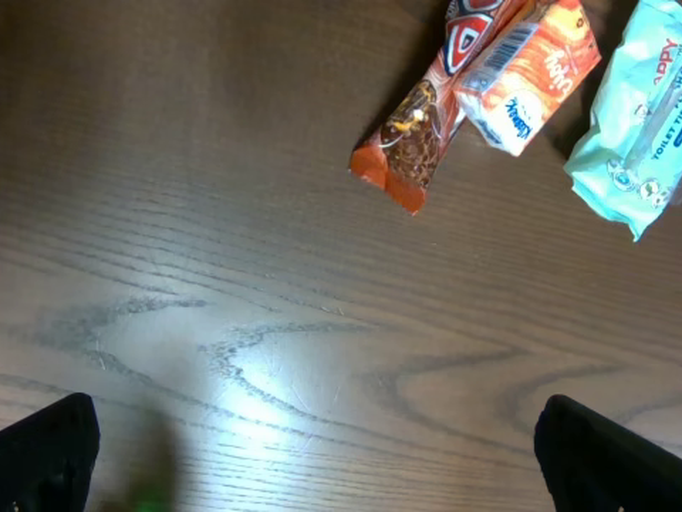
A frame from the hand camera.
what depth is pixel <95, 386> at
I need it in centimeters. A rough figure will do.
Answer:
28 cm, roughly.
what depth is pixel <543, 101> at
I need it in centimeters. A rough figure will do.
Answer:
25 cm, roughly.
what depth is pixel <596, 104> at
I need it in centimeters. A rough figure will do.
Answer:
27 cm, roughly.
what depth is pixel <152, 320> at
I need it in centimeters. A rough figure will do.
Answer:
28 cm, roughly.
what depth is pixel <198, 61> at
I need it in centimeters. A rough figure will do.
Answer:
25 cm, roughly.
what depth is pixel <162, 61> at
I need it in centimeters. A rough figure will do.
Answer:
24 cm, roughly.
